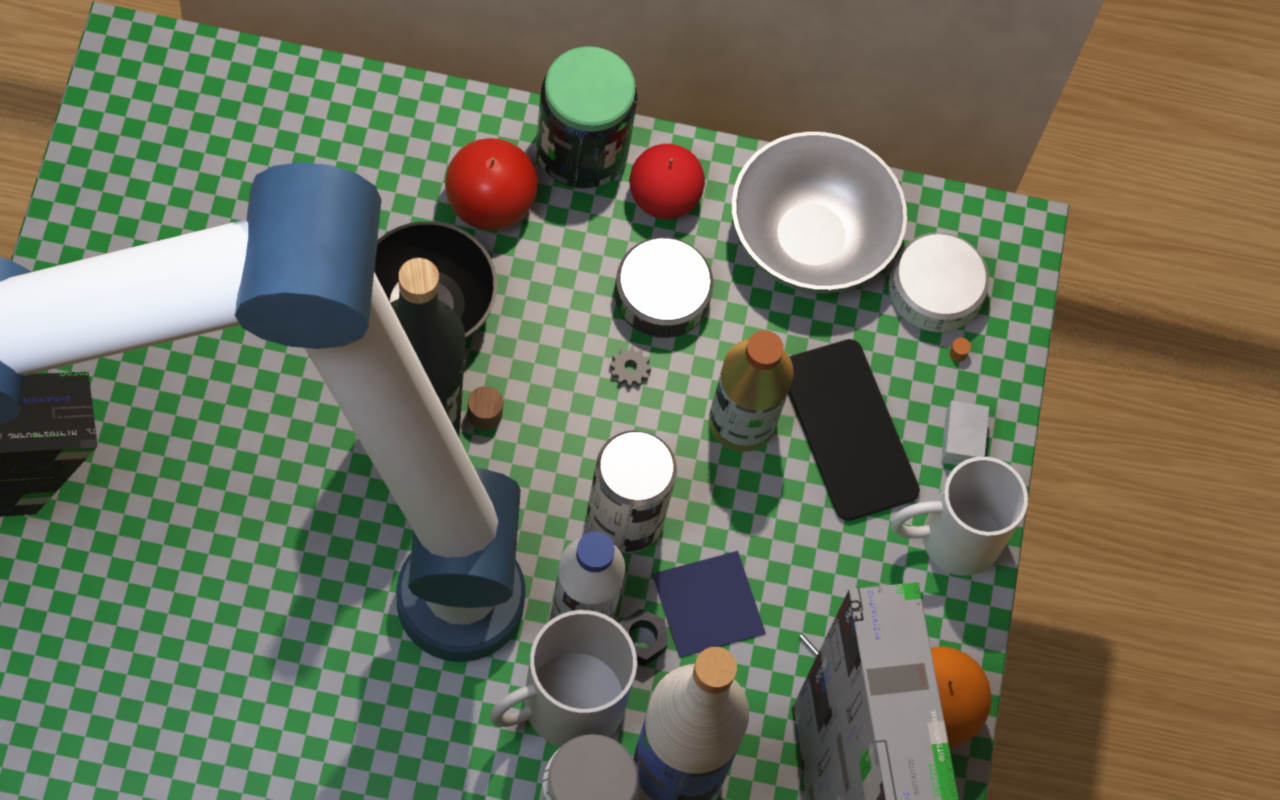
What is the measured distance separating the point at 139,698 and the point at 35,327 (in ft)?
1.94

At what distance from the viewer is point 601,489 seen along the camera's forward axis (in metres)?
2.17

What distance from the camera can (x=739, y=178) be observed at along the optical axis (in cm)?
236.4

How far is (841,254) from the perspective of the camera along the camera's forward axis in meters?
2.40

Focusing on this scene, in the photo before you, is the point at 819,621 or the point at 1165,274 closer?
the point at 819,621

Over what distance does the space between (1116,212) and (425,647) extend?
4.368ft

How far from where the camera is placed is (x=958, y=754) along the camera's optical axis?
7.316ft

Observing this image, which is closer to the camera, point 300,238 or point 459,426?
point 300,238

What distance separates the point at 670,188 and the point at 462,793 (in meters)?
0.56

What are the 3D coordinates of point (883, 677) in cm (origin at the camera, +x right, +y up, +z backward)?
(17.5, -19.9, -192.8)

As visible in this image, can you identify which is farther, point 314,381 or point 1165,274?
point 1165,274

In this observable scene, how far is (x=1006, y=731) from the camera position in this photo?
9.710ft

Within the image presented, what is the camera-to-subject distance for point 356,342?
67.03 inches

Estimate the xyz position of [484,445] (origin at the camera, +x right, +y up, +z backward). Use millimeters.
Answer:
(-133, -39, -2301)

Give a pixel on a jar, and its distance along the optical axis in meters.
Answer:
[586, 117], 2.299 meters

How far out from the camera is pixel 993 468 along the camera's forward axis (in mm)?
2238

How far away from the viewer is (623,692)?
2.11m

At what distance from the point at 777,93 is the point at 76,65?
774mm

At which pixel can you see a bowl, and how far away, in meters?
[818, 212], 2.411 meters
